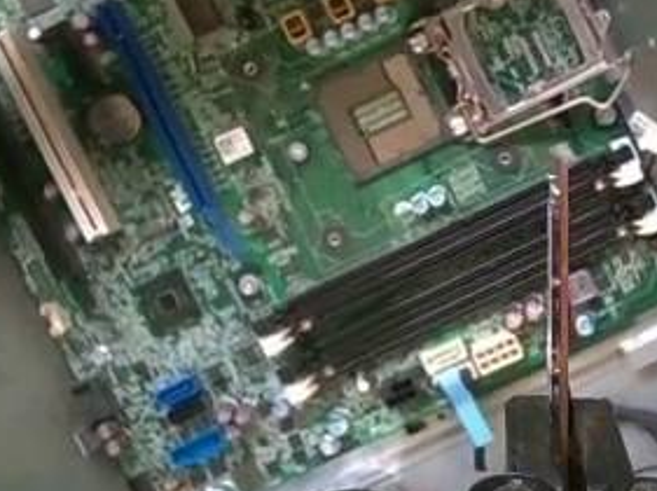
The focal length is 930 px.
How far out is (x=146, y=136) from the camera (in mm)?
382

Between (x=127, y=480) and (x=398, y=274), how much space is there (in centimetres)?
14.0

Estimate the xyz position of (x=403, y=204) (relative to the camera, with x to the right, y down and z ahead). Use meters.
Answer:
(0.030, -0.016, 0.369)

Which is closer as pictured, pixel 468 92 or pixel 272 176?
pixel 468 92

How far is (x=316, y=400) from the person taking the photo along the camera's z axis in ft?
1.263

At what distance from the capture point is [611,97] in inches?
13.66

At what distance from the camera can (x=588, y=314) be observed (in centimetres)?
36.1

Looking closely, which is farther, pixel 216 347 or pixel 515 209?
pixel 216 347

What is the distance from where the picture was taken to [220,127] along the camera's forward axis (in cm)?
37.7

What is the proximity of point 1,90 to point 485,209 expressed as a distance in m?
0.197

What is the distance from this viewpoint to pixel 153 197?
1.265ft

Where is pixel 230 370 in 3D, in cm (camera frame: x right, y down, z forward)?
(-3.8, 5.0, 39.1)

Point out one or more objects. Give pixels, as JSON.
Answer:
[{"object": "ram", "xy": [557, 284]}]

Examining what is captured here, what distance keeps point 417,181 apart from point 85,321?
0.146 m

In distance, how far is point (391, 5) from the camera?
35.8 cm

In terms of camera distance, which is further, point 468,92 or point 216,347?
point 216,347

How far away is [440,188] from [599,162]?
0.063 meters

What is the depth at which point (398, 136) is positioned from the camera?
364 mm
